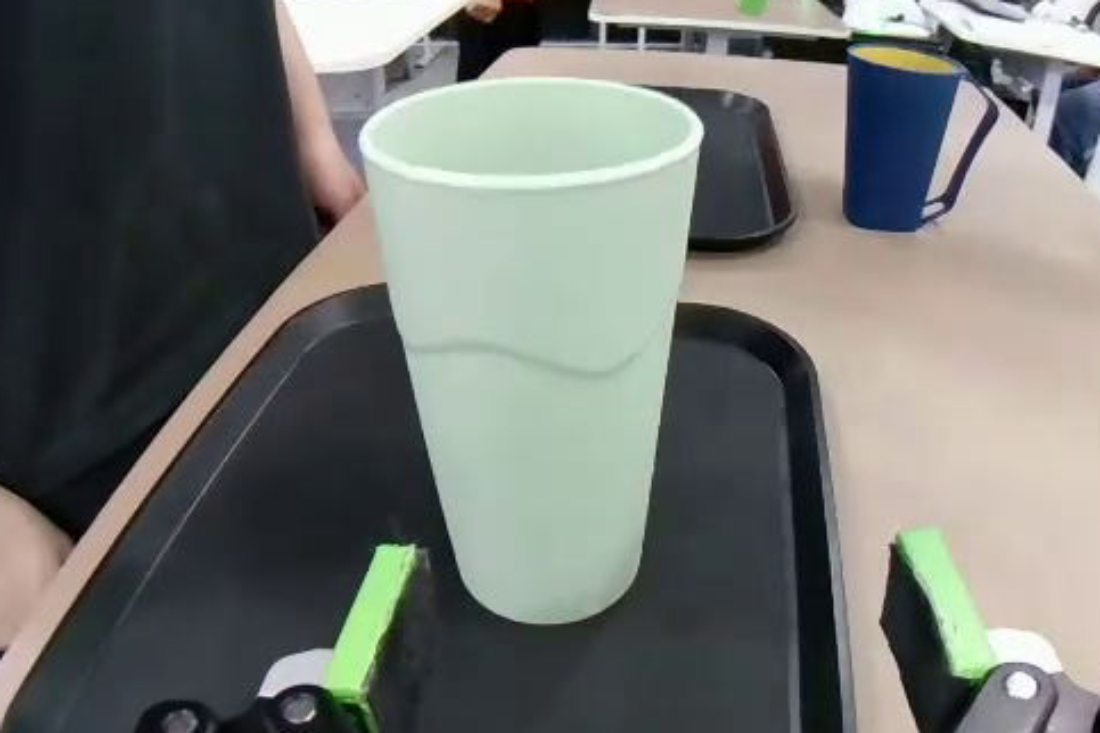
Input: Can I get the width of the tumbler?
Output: roughly 7.2 centimeters
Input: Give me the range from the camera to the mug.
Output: 50.7 centimeters, roughly.
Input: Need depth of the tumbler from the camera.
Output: Looks like 19.1 centimeters.
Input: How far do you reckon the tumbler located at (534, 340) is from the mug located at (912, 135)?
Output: Roughly 39.3 centimeters in a straight line.
